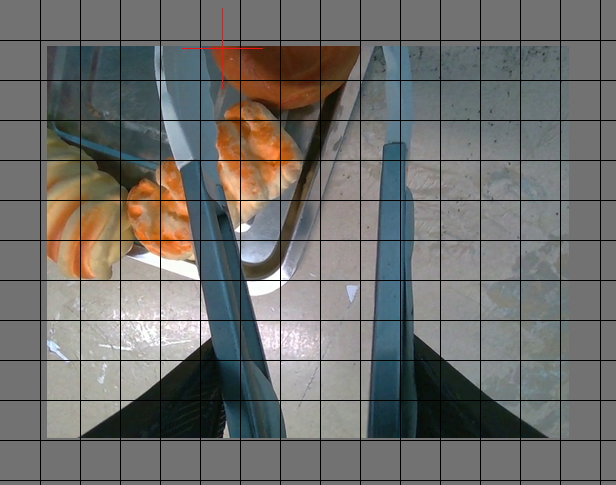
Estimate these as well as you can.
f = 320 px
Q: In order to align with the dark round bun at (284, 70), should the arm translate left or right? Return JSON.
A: {"answer": "left"}
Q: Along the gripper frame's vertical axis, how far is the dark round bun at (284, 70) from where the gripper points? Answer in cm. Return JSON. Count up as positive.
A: {"up_cm": 7}
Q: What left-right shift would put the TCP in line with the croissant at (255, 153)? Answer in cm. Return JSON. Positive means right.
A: {"right_cm": -3}
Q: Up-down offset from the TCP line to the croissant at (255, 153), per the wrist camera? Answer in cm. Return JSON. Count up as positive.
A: {"up_cm": 3}
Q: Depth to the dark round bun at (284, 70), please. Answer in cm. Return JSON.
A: {"answer_cm": 17}
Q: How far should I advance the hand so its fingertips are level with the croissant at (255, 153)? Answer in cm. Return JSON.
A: {"answer_cm": 12}
